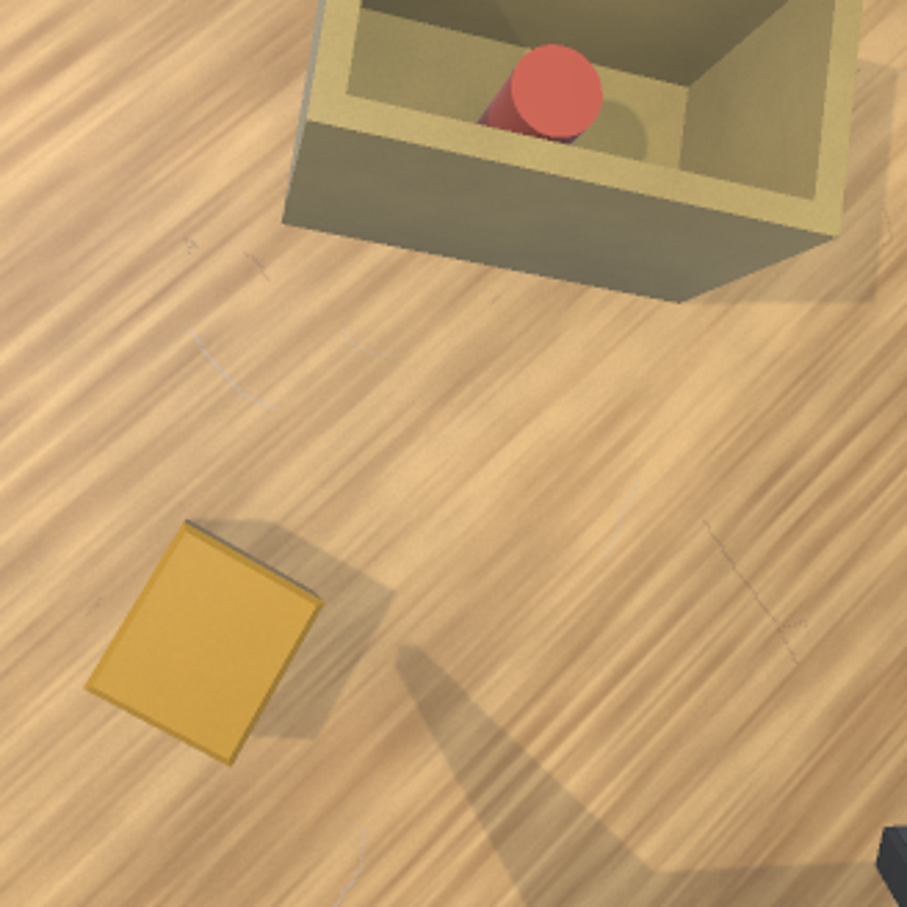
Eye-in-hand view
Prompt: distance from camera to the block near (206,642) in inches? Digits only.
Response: 7.6

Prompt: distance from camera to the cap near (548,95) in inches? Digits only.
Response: 8.3

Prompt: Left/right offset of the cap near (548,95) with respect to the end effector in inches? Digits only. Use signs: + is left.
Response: -1.6

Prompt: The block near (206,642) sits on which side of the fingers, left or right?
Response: left

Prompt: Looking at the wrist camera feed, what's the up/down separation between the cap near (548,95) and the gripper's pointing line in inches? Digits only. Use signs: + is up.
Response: +2.2

